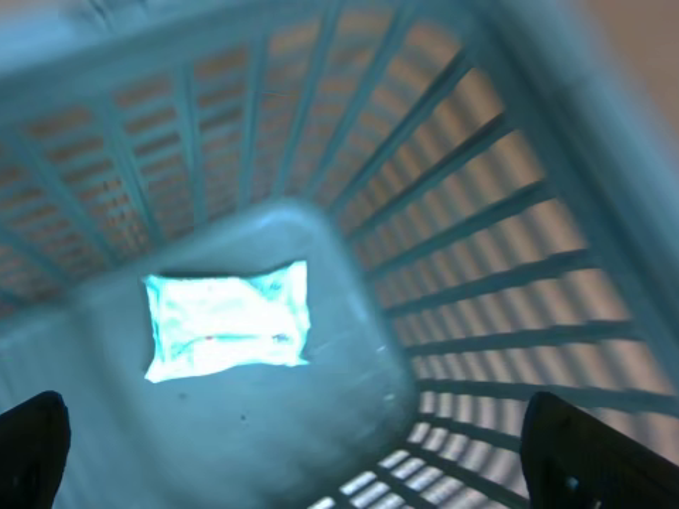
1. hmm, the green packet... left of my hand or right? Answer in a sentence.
To reach the green packet, the hand has to go left.
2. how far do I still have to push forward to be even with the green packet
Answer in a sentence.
Ignoring sideways offset, the green packet is ahead of the fingertips along the gripper's axis by 22.8cm.
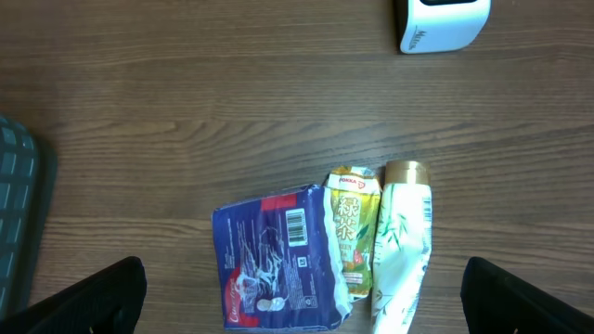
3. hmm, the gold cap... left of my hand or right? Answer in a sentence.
To reach the gold cap, the hand has to go right.
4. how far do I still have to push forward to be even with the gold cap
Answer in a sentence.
Ignoring sideways offset, the gold cap is ahead of the fingertips along the gripper's axis by 21.4cm.
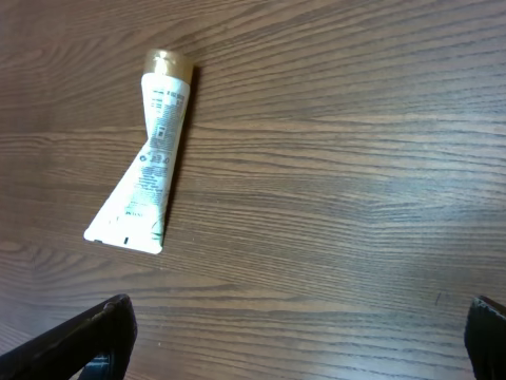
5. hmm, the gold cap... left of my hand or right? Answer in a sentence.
To reach the gold cap, the hand has to go left.
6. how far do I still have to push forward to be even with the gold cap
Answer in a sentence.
Ignoring sideways offset, the gold cap is ahead of the fingertips along the gripper's axis by 28.2cm.
